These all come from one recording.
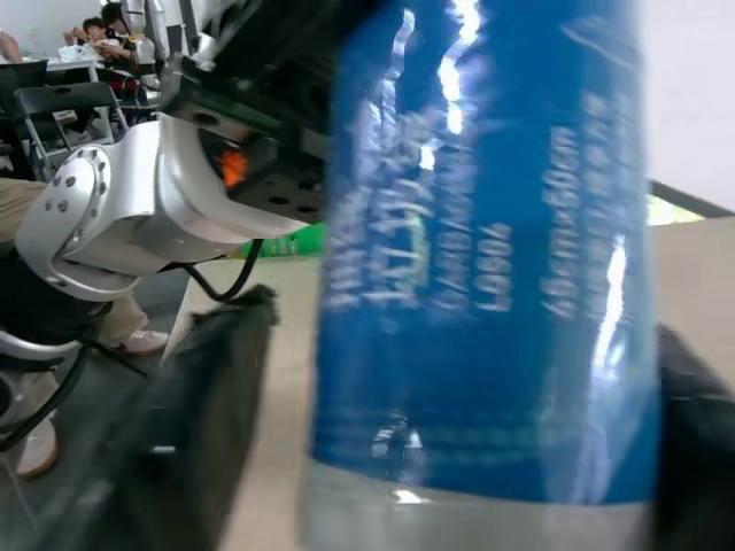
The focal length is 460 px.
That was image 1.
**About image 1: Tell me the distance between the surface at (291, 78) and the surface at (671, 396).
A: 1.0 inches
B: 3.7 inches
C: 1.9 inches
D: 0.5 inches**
B

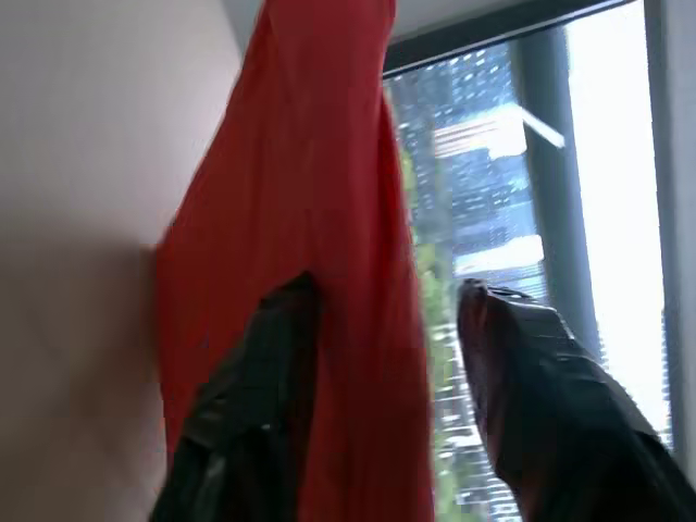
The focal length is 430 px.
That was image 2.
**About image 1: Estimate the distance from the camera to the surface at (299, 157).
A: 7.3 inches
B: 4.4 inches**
B

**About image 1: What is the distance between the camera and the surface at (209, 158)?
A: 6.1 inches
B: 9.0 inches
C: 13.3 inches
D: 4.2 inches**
A

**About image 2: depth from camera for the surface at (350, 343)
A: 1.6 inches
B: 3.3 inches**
B

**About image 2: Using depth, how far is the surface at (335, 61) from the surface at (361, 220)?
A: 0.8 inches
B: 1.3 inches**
B

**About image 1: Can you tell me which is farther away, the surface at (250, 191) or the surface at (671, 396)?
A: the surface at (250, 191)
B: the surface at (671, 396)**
A

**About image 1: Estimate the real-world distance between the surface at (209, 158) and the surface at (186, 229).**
1.4 inches

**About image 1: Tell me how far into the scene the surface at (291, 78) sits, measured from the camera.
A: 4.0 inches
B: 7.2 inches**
A

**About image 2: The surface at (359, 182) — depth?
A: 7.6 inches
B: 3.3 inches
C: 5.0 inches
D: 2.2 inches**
B

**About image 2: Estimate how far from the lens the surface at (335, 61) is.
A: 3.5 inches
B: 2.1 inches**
A

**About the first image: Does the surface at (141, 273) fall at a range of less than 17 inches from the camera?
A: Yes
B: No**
A

